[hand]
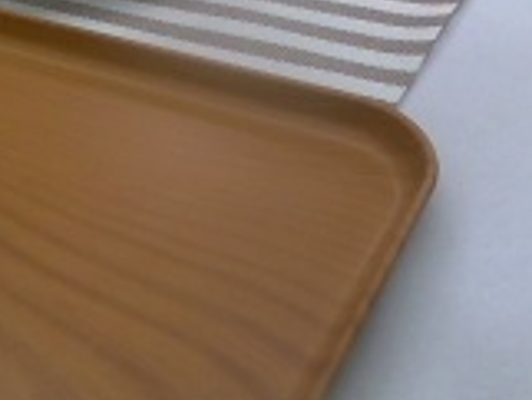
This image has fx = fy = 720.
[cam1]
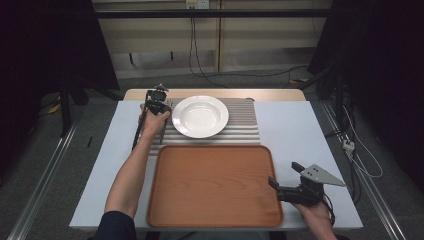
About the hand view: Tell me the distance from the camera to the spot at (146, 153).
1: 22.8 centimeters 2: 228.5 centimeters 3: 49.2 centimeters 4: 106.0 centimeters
1: 22.8 centimeters
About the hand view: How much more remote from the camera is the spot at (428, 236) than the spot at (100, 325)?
3.0 centimeters
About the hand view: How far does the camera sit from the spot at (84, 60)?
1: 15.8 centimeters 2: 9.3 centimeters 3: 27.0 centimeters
3: 27.0 centimeters
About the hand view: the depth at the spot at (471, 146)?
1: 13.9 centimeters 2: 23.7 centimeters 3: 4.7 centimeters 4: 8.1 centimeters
2: 23.7 centimeters
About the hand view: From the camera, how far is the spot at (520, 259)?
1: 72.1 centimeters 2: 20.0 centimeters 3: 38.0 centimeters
2: 20.0 centimeters
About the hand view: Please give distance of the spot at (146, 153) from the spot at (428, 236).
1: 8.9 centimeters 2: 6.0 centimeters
1: 8.9 centimeters
